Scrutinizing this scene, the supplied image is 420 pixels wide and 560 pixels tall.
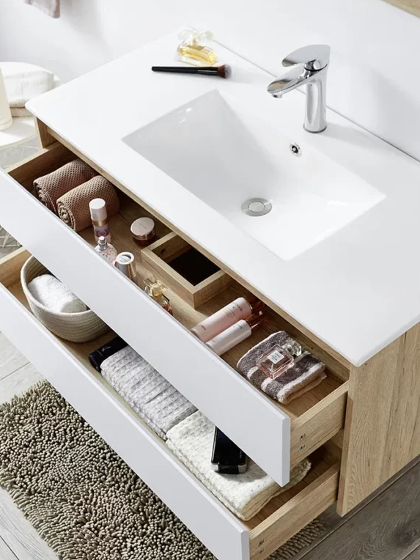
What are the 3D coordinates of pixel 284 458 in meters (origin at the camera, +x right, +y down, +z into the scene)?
(0.12, 0.29, 1.33)

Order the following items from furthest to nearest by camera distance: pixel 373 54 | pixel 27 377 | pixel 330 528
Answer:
pixel 27 377
pixel 330 528
pixel 373 54

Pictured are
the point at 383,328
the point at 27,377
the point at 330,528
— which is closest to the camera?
the point at 383,328

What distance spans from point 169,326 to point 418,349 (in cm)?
44

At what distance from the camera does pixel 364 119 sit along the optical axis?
166 cm

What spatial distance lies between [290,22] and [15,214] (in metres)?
0.72

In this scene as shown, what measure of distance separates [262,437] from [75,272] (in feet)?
1.87

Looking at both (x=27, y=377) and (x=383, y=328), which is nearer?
(x=383, y=328)

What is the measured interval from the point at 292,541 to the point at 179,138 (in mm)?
920

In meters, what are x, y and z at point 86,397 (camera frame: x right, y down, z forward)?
(-0.26, 0.25, 1.75)

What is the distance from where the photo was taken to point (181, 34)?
6.13 ft

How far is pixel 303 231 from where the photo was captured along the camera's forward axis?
1.60 meters

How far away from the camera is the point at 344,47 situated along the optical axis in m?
1.60

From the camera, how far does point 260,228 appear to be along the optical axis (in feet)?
5.36

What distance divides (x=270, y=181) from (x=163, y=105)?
28 cm

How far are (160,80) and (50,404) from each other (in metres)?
0.86

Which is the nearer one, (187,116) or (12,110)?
(187,116)

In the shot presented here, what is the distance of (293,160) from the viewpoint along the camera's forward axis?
168 centimetres

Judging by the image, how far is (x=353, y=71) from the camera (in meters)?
1.61

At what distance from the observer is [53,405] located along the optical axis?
210cm

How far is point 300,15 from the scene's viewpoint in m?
1.65

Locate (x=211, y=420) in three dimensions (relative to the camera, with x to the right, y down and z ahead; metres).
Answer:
(0.00, 0.26, 1.50)

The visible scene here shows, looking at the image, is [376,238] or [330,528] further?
[330,528]
